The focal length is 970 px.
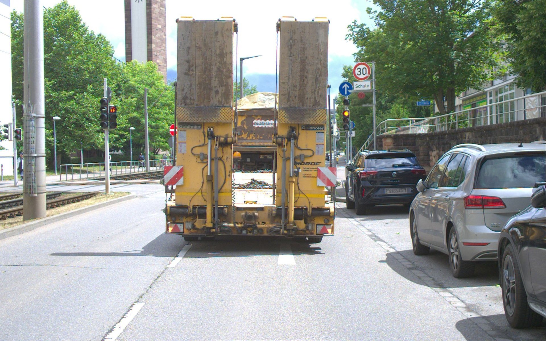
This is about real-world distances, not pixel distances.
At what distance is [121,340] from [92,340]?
236mm

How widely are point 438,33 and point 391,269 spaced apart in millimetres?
20567

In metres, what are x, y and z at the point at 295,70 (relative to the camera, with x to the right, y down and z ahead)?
(0.35, -1.39, 14.19)

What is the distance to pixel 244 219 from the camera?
47.5 ft

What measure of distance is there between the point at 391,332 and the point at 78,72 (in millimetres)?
68849

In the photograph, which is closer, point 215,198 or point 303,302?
point 303,302

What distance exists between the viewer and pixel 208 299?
10152 millimetres

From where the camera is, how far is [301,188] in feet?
46.8

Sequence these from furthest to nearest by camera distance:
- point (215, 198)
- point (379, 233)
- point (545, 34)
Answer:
1. point (545, 34)
2. point (379, 233)
3. point (215, 198)

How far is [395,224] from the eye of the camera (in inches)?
810

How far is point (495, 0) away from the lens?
3321 centimetres

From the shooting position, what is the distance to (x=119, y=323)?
28.7 ft

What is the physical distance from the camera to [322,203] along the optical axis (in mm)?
14329

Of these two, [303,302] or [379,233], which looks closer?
[303,302]

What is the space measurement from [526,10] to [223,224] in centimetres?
1733

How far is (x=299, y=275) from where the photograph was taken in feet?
40.1

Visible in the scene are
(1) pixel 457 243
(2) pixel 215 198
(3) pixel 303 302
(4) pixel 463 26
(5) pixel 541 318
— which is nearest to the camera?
(5) pixel 541 318

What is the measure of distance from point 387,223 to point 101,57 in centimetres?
5815

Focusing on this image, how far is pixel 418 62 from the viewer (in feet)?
112

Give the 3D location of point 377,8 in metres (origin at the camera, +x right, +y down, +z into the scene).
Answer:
(3.73, -5.49, 34.04)

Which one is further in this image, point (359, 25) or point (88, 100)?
point (88, 100)

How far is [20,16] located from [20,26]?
61cm

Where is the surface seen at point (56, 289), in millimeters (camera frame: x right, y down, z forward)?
(-2372, 1343, 10754)
